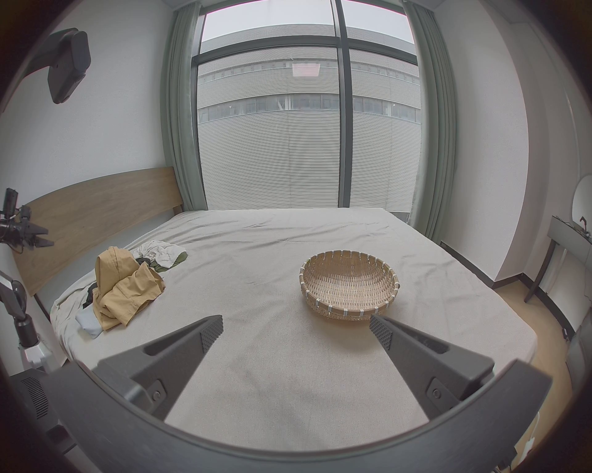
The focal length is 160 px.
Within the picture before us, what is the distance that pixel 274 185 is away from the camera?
143.8 cm

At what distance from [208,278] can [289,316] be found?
13.15 inches

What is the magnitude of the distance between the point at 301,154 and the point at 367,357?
4.776 ft

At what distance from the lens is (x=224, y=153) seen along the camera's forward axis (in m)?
1.33

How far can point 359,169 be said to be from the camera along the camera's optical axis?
1252 millimetres

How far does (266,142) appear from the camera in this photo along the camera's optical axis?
4.236 feet

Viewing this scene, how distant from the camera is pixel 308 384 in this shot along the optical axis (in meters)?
0.23

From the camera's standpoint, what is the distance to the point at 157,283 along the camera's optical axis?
446mm

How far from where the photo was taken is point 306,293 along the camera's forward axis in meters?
0.36

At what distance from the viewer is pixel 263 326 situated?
353 millimetres

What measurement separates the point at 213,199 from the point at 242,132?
2.311 ft

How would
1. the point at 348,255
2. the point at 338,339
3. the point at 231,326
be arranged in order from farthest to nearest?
the point at 348,255 > the point at 231,326 > the point at 338,339

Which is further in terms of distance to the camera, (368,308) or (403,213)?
(403,213)

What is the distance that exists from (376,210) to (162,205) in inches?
74.10

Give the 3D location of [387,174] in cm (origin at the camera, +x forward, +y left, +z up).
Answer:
(123.6, -80.7, 54.8)

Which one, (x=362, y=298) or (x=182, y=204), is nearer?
(x=362, y=298)

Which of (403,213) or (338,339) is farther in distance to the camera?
(403,213)

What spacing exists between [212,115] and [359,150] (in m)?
1.40

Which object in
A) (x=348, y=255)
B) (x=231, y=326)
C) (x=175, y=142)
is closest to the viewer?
(x=231, y=326)

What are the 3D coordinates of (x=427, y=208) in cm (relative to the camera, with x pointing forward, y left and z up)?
(120.0, -120.2, 26.1)

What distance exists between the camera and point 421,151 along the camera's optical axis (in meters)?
1.07

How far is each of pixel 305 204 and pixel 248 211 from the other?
0.53 m

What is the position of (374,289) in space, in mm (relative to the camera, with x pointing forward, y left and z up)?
(437, -235, -157)
